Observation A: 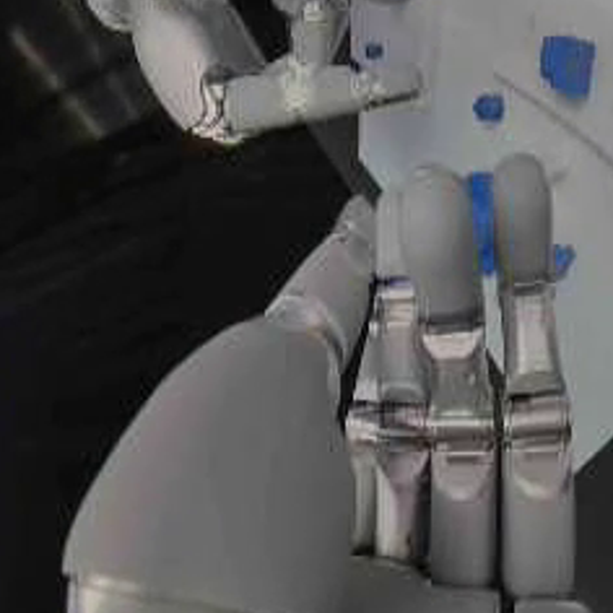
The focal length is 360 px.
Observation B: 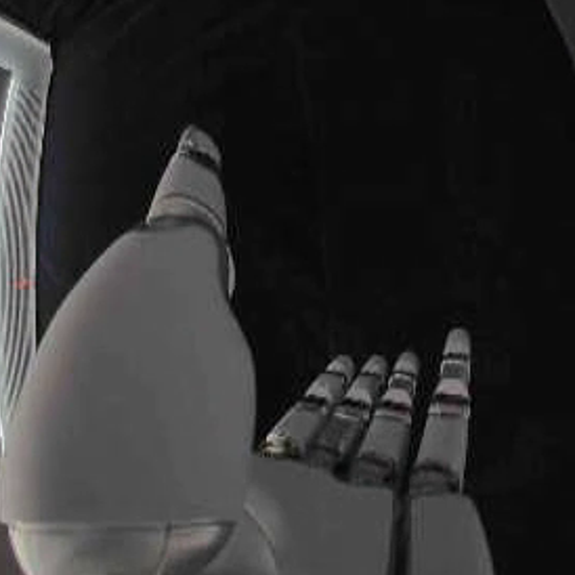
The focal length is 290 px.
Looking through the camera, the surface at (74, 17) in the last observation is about 1.071 m away.
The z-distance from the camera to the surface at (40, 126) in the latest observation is 1.127 m.
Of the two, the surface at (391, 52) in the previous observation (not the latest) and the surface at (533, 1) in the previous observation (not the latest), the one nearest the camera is the surface at (533, 1) in the previous observation (not the latest).
